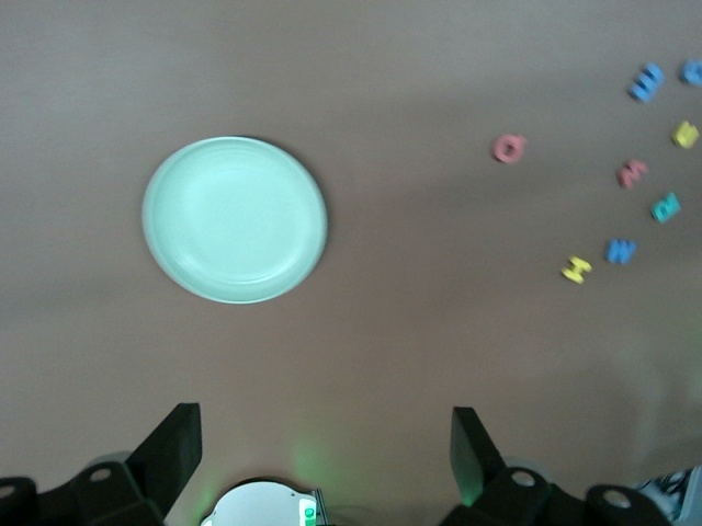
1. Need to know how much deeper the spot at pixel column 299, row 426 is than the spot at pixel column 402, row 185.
12.0 centimeters more distance.
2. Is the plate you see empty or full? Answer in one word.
Empty
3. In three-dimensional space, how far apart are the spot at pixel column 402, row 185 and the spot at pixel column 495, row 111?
Roughly 14.2 centimeters.
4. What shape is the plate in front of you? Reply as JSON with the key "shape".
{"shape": "round"}
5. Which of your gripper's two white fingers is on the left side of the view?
The gripper's fingers are black, not white.
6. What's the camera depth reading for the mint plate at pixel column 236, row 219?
It's roughly 50.6 centimeters from the lens.
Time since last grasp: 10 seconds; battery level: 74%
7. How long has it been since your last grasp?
It has been 10 seconds since my last grasp.
